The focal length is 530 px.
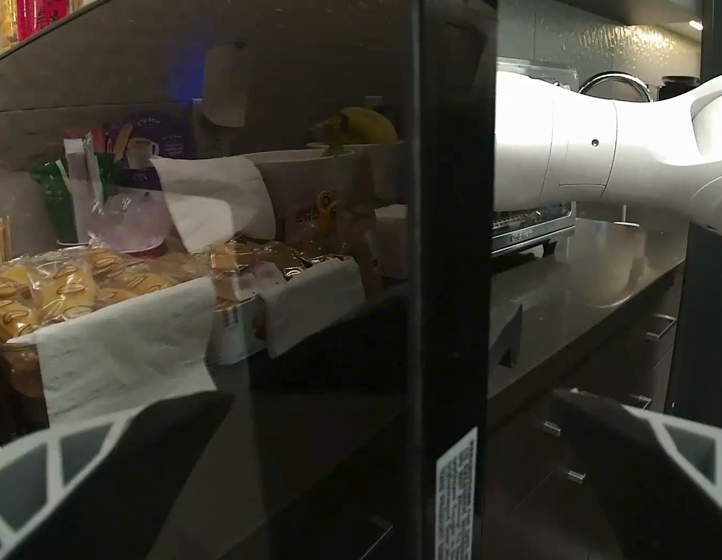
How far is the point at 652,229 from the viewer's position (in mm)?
1201

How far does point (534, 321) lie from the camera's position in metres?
0.686

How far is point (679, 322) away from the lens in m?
0.911

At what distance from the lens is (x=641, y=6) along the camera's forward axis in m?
1.543

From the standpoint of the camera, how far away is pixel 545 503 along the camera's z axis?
0.706m

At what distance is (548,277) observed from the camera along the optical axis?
864mm

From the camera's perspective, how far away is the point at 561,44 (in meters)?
1.602

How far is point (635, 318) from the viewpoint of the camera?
31.71 inches

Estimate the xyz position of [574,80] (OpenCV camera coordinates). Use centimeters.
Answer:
(38.3, -35.9, 89.3)

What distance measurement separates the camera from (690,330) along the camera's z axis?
0.900m

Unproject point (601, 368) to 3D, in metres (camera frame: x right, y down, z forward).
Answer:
(0.350, 0.131, 0.736)
